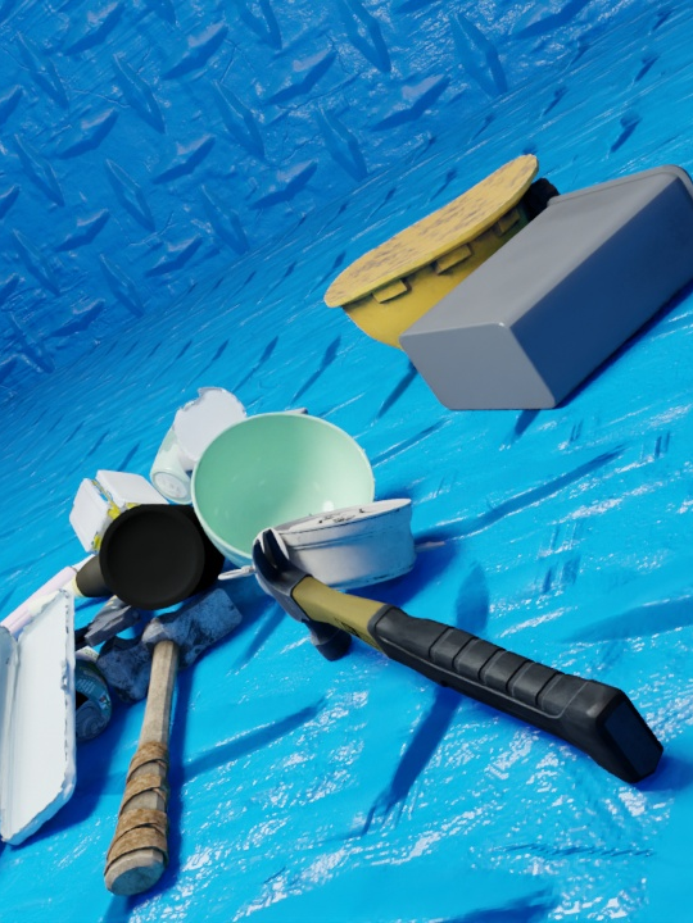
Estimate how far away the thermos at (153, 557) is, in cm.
103.8
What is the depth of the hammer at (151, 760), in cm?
84.5
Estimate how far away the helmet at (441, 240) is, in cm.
122.8
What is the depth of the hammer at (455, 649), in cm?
66.4
